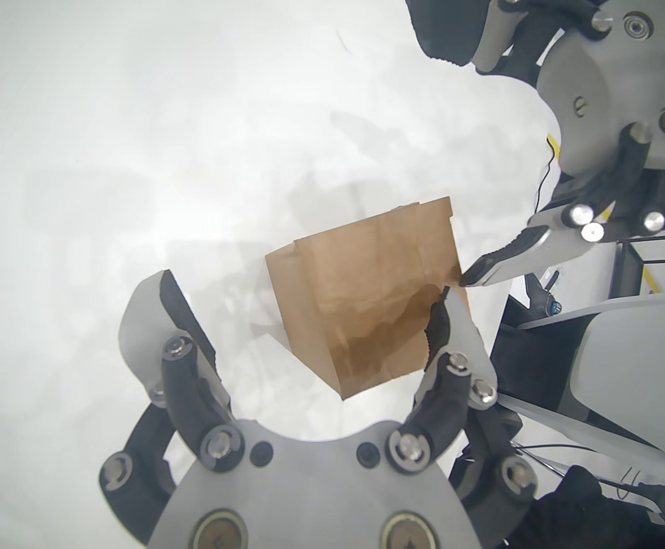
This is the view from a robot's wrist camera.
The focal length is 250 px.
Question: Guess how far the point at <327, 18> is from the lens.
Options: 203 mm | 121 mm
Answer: 203 mm

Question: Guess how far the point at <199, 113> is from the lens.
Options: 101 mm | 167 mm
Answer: 167 mm

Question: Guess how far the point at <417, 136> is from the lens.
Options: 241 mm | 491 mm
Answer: 241 mm

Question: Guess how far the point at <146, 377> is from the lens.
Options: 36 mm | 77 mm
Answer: 77 mm

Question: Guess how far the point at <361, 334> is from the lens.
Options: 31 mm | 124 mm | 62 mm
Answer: 124 mm

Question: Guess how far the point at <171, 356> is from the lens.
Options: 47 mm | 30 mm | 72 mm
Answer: 72 mm

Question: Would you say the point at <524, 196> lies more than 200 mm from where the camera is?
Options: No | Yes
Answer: Yes

